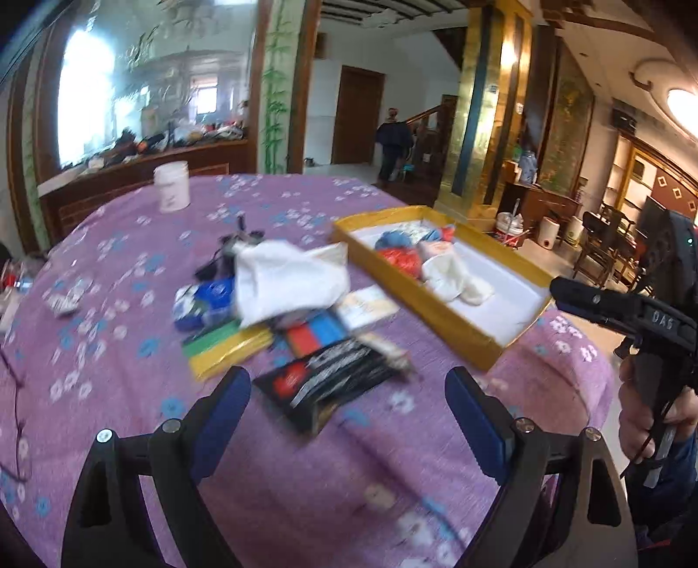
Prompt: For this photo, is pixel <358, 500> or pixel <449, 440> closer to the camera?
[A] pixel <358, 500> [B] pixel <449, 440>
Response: A

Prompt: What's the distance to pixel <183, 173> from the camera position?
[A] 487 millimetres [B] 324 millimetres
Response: A

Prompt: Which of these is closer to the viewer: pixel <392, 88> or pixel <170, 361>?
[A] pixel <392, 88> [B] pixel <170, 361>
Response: B

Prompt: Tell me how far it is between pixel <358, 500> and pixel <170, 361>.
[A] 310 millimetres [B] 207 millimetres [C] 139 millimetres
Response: B

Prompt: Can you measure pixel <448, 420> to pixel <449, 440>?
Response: 19 millimetres

